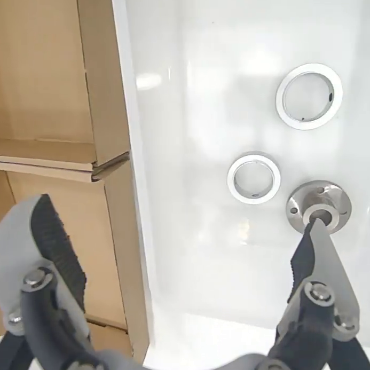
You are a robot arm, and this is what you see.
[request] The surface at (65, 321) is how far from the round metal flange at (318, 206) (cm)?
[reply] 22 cm
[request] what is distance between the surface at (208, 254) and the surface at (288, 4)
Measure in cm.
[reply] 25 cm
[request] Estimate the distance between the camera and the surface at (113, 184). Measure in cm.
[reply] 25 cm
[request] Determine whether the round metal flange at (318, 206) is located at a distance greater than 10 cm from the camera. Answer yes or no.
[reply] yes
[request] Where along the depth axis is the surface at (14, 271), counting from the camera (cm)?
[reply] 8 cm
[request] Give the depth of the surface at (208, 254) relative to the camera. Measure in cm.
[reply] 30 cm
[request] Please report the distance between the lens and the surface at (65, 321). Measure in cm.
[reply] 7 cm
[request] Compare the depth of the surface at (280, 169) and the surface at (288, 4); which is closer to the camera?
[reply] the surface at (288, 4)
